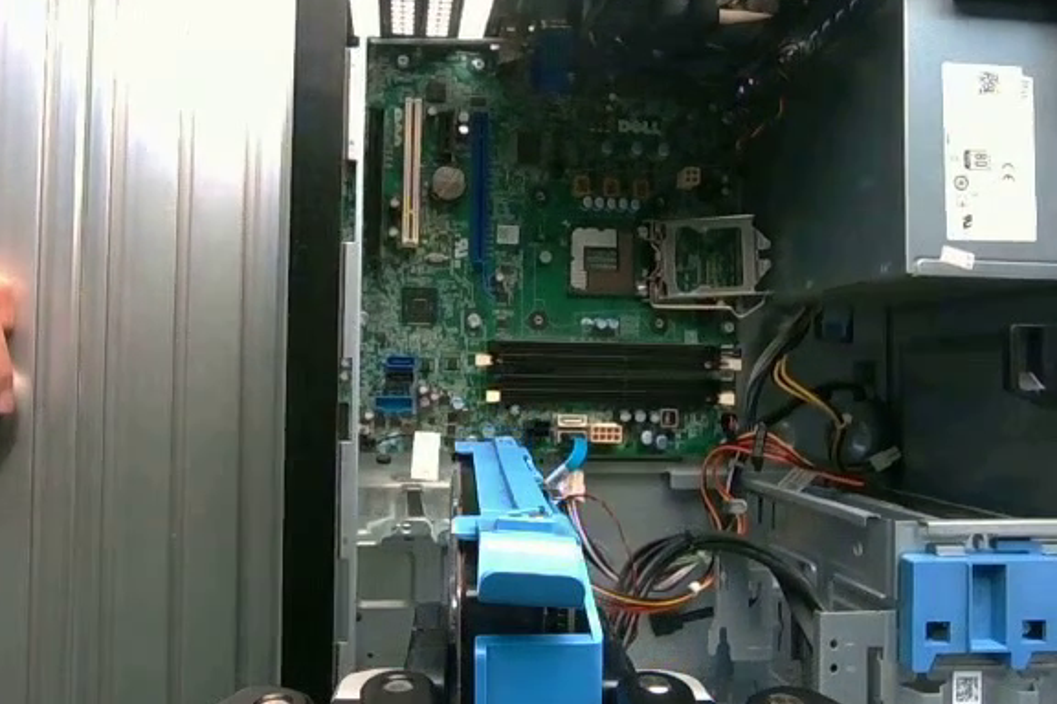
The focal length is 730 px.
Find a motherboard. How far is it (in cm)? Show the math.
Pixel: (566, 264)
Endpoints: (554, 447), (571, 77)
Apparent span = √((571 - 554)² + (447 - 77)²) = 370 px
Physical span ≈ 22.5 cm
Distance = focal length · physical span / apparent span = 730 · 22.5 / 370 = 44.4 cm
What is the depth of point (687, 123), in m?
0.45
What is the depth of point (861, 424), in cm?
45.6
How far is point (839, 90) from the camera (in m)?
0.36
